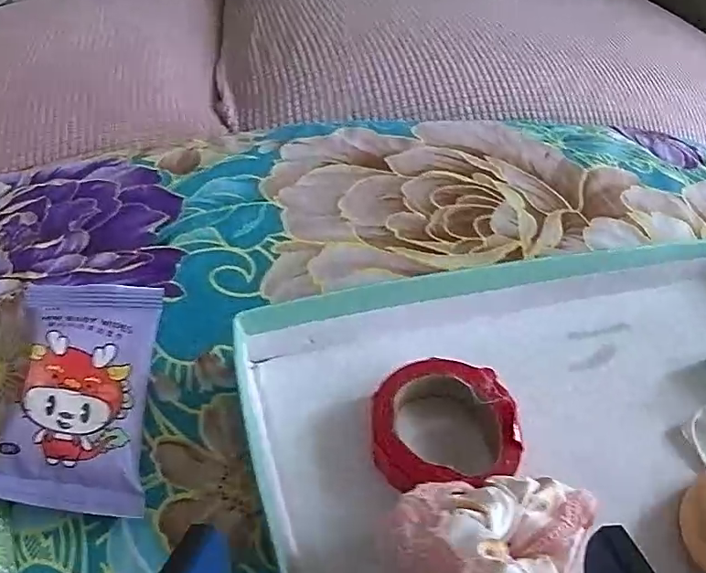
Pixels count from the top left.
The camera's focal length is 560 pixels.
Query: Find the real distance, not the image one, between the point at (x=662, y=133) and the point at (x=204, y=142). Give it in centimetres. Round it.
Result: 36 cm
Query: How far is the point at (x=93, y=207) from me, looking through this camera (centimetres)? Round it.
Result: 28 cm
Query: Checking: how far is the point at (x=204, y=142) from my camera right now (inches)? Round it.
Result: 13 in
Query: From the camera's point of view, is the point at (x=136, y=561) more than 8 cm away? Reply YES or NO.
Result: YES
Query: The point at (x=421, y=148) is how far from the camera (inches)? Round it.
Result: 13 in
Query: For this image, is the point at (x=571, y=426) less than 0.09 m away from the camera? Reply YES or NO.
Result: NO
